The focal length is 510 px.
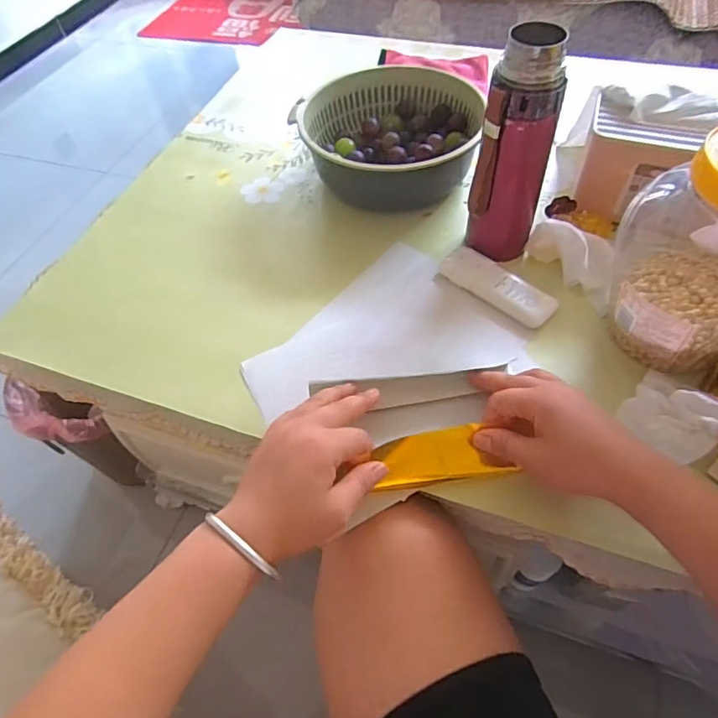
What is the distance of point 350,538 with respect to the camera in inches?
16.06

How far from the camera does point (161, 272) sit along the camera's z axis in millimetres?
575

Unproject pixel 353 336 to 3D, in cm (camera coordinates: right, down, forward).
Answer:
(-0.5, -2.2, 51.1)

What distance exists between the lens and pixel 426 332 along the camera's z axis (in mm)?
515

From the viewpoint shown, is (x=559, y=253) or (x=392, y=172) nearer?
(x=559, y=253)

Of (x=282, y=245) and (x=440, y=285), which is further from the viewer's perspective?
(x=282, y=245)

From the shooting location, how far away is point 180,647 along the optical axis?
0.294 meters

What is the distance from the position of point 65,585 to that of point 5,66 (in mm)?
2551

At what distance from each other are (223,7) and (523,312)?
8.362ft

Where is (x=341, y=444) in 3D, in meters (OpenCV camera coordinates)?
(-0.012, 0.061, 0.361)

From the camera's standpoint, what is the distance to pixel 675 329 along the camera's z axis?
0.408 m

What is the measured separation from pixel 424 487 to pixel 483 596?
0.303 ft

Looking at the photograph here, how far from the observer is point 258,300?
56.2 centimetres

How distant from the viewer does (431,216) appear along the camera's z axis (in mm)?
617

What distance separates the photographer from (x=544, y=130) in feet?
1.483

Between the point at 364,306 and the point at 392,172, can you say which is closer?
the point at 364,306

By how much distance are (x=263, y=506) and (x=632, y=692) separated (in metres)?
0.762

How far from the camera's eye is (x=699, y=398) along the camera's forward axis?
410mm

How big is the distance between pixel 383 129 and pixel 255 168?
0.181m

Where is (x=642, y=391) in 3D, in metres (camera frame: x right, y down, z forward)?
(0.243, 0.028, 0.439)

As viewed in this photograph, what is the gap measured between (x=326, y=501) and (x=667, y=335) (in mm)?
308
